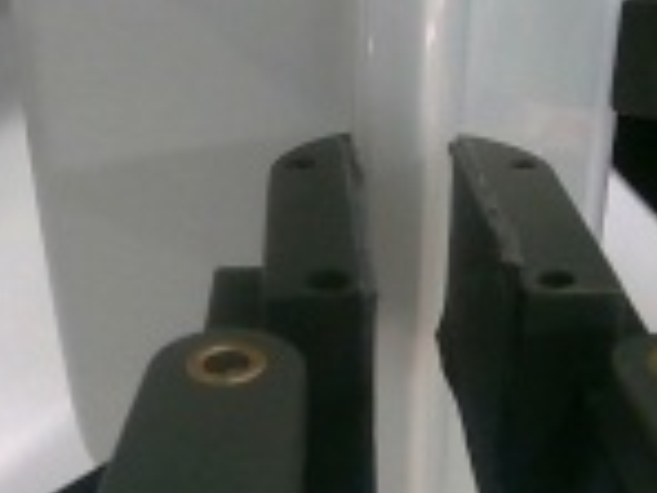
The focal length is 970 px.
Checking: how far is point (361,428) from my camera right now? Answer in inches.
3.2 inches.

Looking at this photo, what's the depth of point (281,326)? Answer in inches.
3.1 inches.

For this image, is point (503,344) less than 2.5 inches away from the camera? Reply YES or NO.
NO.

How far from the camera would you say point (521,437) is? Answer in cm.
8.3 centimeters.

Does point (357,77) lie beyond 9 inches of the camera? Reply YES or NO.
NO.

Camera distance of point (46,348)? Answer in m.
0.297 meters.

